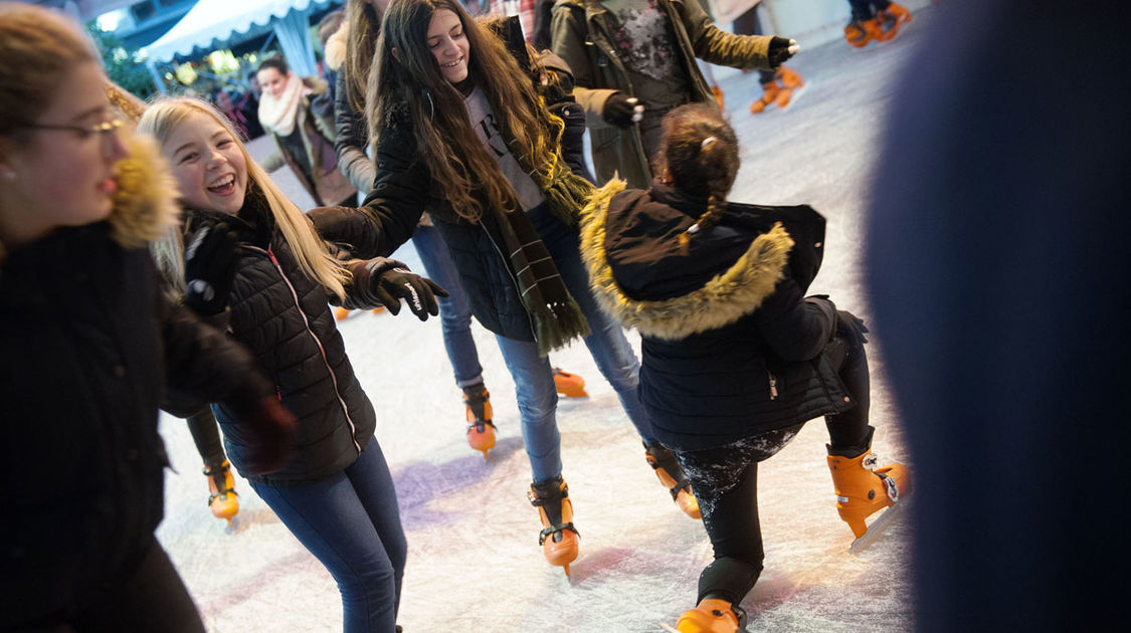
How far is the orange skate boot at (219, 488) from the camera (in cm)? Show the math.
Edge pixels: (215, 466), (228, 523)
Real span ≈ 21.6 cm
Span in pixels = √((228 - 215)² + (523 - 466)²) = 58 px
Focal length ≈ 950 px
Distance from the camera = focal length · real span / span in pixels = 950 · 21.6 / 58 = 353.8 cm
